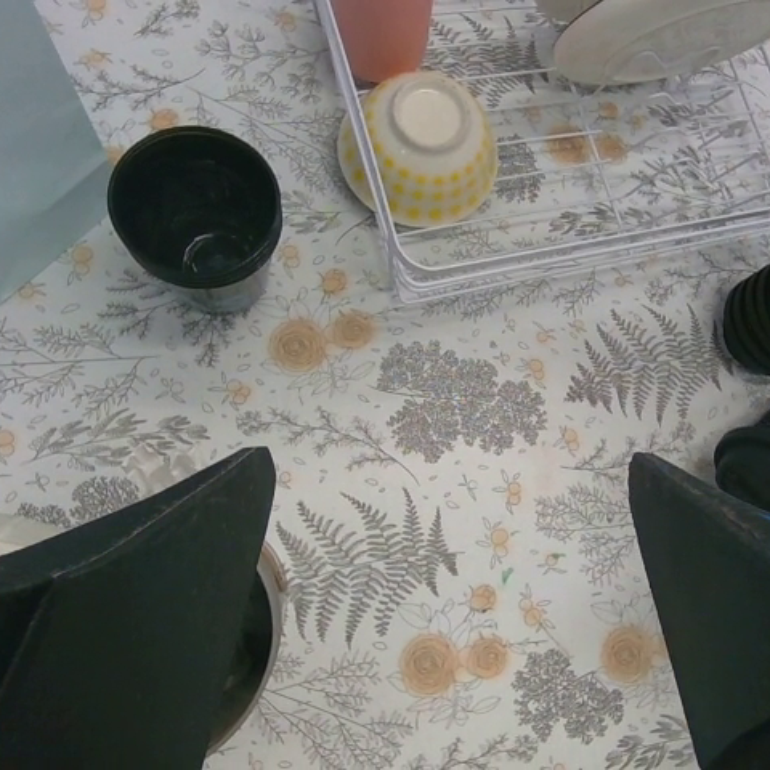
Moving the cup which way, right or left, would make it less off-centre in the picture?
Answer:
right
After a horizontal flip of this photo, the cup would be on which side of the gripper: right or left?
Answer:
right
Would swinging the camera right bring the paper bag located at (x=29, y=161) closer to the middle of the image?
Answer:
no
